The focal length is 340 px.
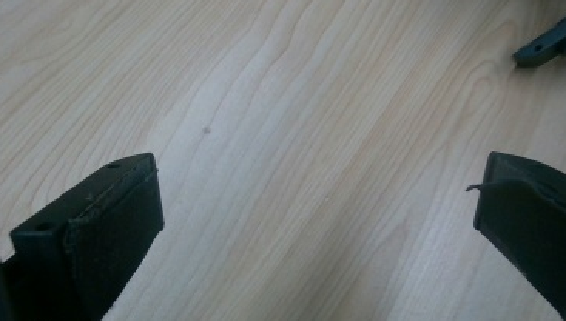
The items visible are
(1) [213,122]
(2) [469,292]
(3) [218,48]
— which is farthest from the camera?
(3) [218,48]

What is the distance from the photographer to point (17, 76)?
0.660 feet

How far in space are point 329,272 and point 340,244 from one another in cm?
1.4

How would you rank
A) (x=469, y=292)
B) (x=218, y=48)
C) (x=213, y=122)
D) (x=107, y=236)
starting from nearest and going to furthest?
(x=107, y=236)
(x=469, y=292)
(x=213, y=122)
(x=218, y=48)

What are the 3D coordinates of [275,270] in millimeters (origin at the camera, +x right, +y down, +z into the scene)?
(-3, 51, 155)

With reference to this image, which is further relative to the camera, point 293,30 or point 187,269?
point 293,30

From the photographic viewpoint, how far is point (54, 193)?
0.17 m

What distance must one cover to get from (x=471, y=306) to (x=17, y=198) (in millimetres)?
225

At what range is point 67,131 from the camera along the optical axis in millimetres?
186

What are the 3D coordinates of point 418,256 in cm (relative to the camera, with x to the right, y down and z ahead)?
(6.4, 4.6, 15.5)

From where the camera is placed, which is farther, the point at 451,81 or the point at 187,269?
the point at 451,81

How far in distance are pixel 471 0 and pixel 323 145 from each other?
14.7 cm

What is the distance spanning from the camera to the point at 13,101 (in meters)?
0.20

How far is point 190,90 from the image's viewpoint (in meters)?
0.20

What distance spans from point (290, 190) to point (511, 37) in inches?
6.70

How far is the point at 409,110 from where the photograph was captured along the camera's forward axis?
0.611 feet

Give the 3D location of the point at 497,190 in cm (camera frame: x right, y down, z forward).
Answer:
(5.2, 0.7, 7.9)

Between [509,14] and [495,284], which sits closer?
[495,284]

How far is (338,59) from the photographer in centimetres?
20.1

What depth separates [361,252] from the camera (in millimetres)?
157

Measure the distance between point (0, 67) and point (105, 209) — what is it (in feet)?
0.66

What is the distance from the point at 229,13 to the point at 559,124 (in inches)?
8.10

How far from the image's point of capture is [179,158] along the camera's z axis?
7.02 inches
